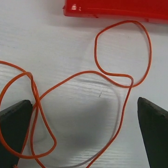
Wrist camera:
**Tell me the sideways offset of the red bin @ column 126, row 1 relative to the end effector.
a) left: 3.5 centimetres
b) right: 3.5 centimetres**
b) right: 3.5 centimetres

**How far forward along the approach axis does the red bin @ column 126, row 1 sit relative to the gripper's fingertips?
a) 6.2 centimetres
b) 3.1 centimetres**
a) 6.2 centimetres

